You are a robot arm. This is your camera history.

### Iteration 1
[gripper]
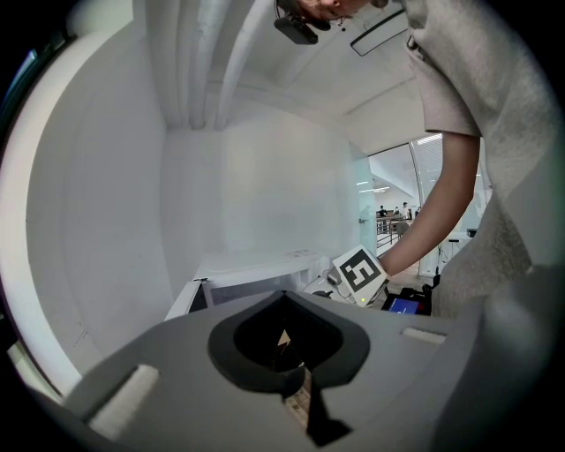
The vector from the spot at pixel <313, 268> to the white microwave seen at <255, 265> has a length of 170 millimetres.

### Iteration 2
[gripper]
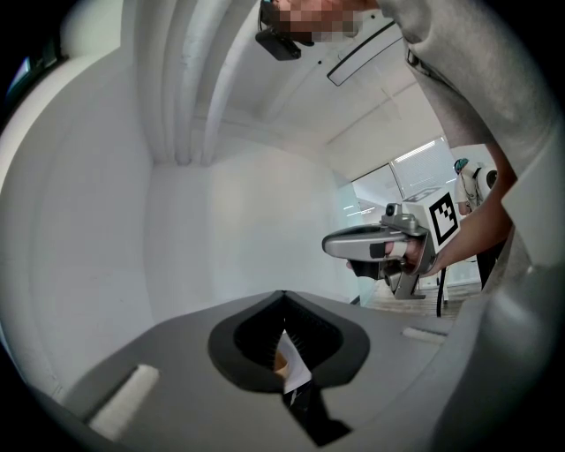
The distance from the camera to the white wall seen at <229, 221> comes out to 1089 millimetres.
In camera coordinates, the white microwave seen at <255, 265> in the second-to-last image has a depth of 356 millimetres.
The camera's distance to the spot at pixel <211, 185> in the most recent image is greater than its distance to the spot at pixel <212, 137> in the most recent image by 209 millimetres.
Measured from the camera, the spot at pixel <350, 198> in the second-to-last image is 1836 millimetres away.
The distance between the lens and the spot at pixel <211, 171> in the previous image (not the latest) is 1013 millimetres.
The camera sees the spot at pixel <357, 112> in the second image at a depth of 1444 millimetres.
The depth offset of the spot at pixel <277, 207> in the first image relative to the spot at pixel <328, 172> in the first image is -335 millimetres.
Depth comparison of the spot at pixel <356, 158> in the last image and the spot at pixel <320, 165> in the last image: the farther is the spot at pixel <356, 158> in the last image.
